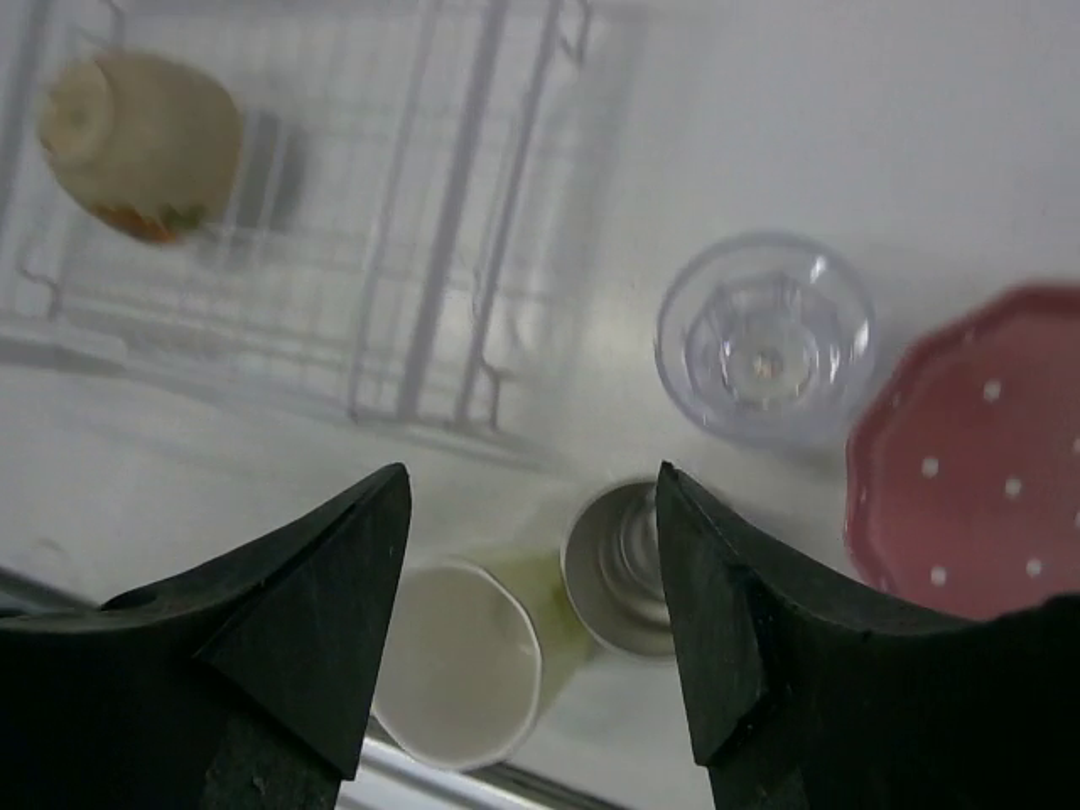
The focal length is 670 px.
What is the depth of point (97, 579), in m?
0.490
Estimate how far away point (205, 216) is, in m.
0.410
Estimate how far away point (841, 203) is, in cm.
33.7
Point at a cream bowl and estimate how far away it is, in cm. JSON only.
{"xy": [144, 142], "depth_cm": 36.9}
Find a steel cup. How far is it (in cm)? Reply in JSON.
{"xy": [625, 574], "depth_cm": 33.0}
